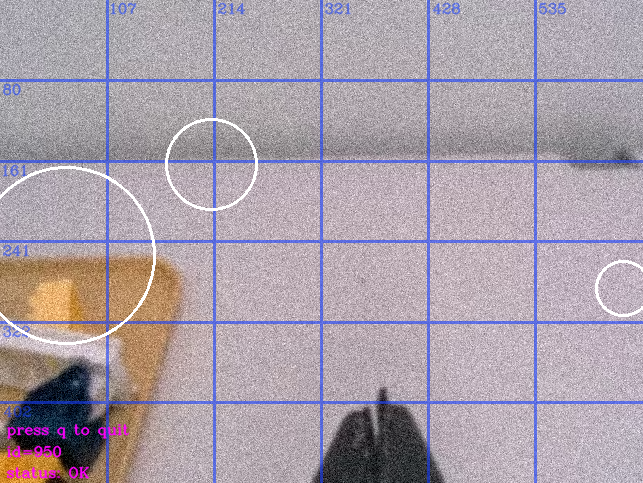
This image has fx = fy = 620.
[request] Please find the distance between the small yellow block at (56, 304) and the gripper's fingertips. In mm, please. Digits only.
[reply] 310
